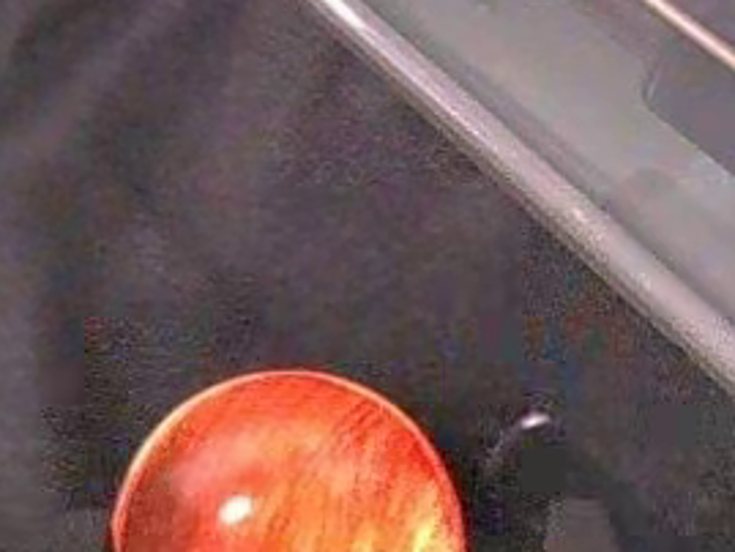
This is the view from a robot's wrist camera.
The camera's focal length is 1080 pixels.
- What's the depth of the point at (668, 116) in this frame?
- 20.2 cm
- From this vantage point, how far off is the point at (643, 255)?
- 22.5 cm
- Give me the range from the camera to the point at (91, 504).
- 21.2 cm
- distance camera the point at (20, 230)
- 23.0 cm
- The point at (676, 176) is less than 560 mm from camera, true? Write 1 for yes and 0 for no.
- 1
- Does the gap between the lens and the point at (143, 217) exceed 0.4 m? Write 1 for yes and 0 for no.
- 0
